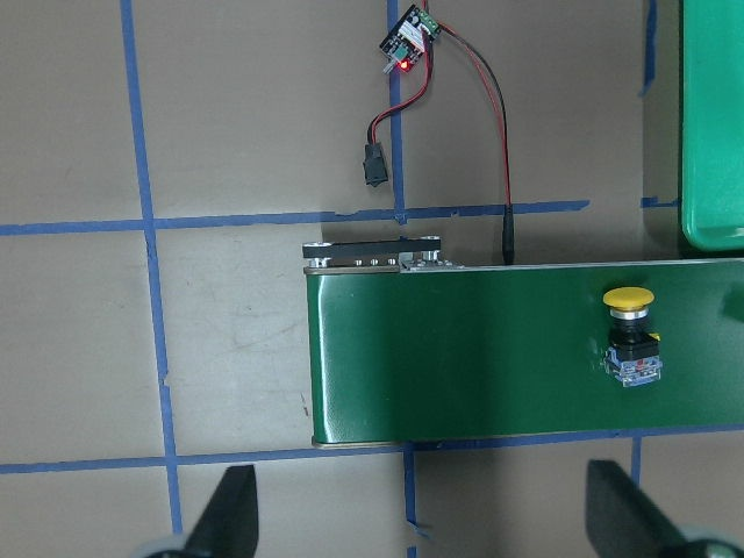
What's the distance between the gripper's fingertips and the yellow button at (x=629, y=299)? My estimate: 0.364 metres.
